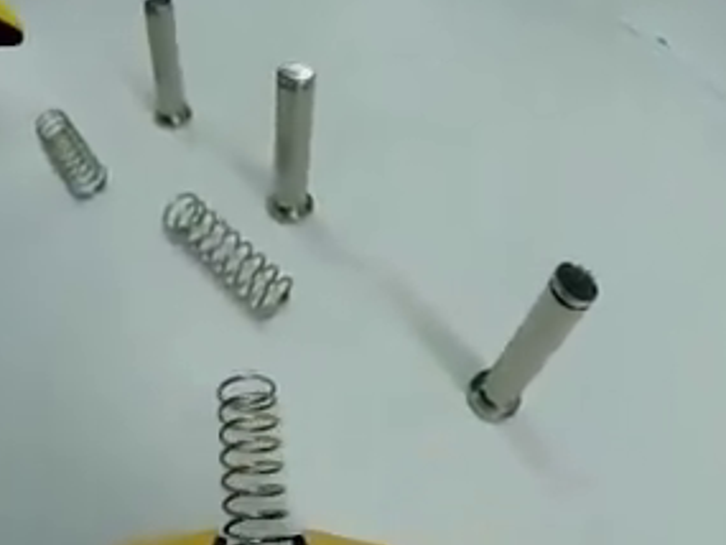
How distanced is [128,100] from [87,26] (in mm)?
106

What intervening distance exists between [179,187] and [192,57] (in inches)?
4.21

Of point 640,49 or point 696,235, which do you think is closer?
point 696,235

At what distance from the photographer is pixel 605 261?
0.207 m

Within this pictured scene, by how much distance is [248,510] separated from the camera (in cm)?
12.8

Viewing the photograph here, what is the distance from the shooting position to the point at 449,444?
14.9 centimetres

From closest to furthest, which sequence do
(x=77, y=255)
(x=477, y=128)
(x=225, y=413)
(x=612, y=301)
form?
(x=225, y=413)
(x=77, y=255)
(x=612, y=301)
(x=477, y=128)

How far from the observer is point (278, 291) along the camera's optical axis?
0.562 ft

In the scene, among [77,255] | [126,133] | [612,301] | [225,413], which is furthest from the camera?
[126,133]

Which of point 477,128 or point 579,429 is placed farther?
point 477,128

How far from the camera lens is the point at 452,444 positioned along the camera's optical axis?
14.9 cm

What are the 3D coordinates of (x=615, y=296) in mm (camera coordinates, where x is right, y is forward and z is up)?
(100, 196, -8)

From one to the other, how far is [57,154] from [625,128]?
0.297m

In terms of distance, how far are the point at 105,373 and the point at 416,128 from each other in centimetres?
17.0

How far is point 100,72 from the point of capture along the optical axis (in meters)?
0.249

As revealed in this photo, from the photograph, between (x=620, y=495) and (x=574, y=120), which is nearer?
(x=620, y=495)

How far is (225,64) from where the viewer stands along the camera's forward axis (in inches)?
10.30

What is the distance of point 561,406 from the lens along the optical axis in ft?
0.532

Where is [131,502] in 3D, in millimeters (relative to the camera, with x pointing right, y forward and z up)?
(-59, 124, -62)

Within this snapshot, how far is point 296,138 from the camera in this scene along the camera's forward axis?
0.169m

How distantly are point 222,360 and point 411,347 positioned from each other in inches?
2.30

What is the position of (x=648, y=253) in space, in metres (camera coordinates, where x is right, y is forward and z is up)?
(0.128, 0.216, 0.010)

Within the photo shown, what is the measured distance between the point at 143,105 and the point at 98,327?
126 mm
